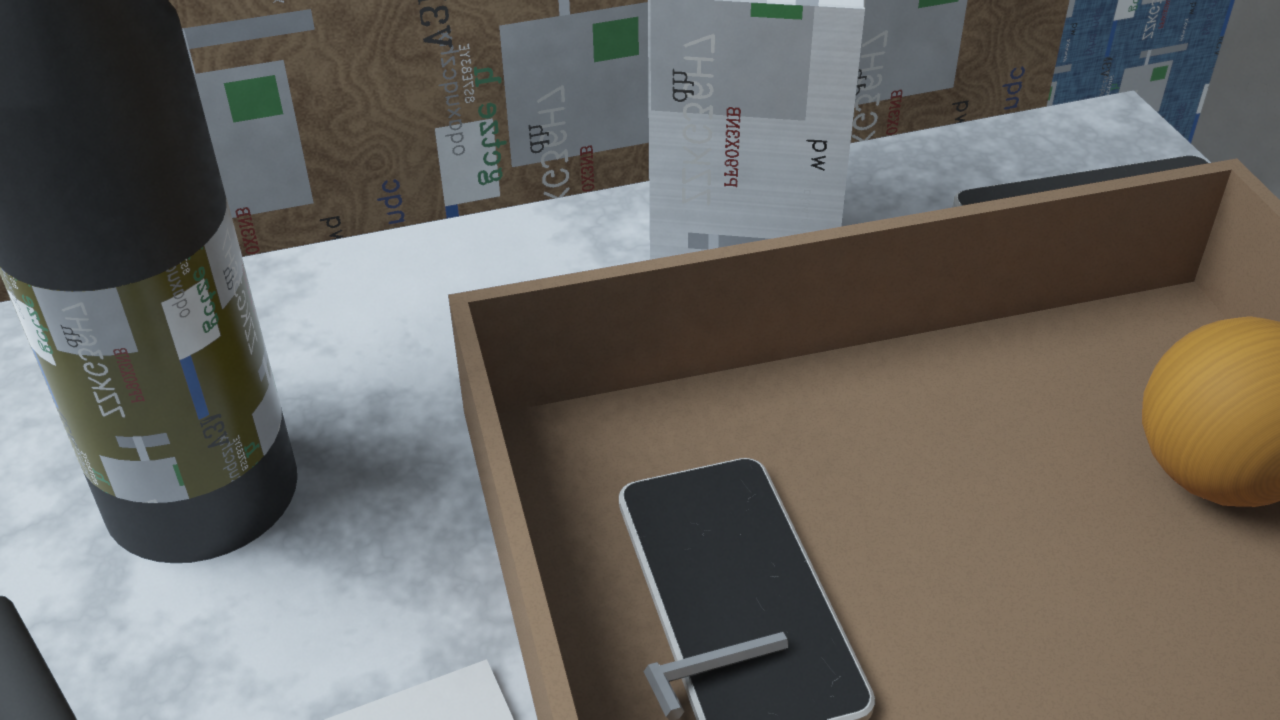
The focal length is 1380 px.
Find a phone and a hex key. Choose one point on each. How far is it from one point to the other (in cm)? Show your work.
Phone: at (742, 592), depth ~ 57.7 cm
Hex key: at (705, 664), depth ~ 54.1 cm
Gap across the image ~ 2.8 cm
Depth gap = 57.7 - 54.1 = 3.6 cm
Straight-line distance = sqrt(gap across the image**2 + depth gap**2) = sqrt(2.8**2 + 3.6**2) = 4.6 cm
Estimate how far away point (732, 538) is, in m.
0.599
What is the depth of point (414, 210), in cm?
90.6
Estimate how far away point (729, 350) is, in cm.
68.1
